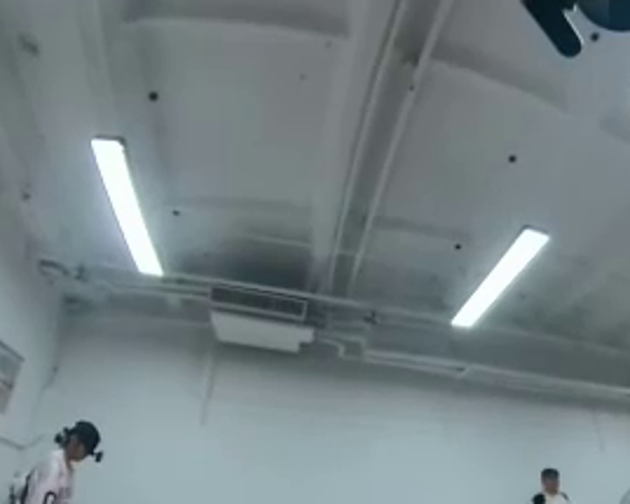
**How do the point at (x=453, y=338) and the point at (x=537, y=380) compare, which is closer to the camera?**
The point at (x=537, y=380).

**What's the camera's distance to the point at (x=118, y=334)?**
384 centimeters.

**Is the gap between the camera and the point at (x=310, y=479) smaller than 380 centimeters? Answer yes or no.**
Yes.

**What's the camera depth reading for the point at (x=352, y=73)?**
217 centimeters.

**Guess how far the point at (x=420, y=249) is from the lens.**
344 centimeters.

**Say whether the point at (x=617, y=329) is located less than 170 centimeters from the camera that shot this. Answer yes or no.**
No.

